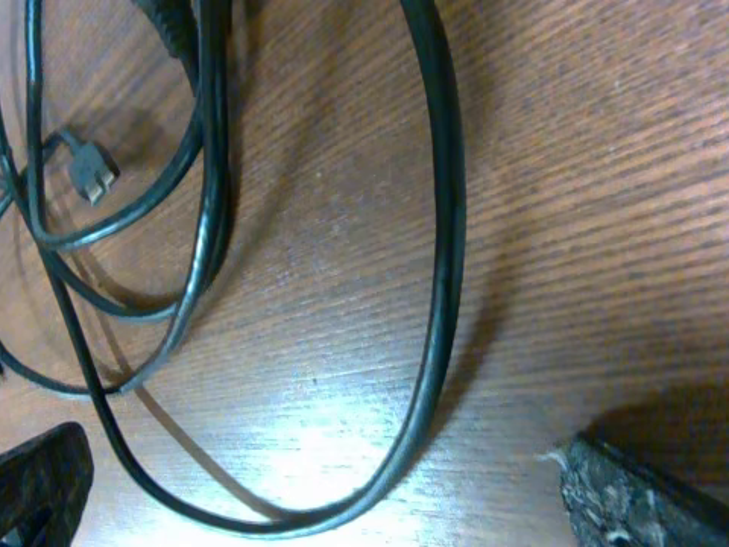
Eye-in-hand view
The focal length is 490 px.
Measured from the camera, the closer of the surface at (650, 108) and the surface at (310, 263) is the surface at (650, 108).
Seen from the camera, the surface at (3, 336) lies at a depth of 0.304 meters.
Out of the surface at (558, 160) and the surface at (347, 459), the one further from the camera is the surface at (347, 459).
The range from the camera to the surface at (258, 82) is 0.132 meters.
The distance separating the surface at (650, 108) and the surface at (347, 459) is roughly 0.110 meters.
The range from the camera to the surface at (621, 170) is 0.087 meters.
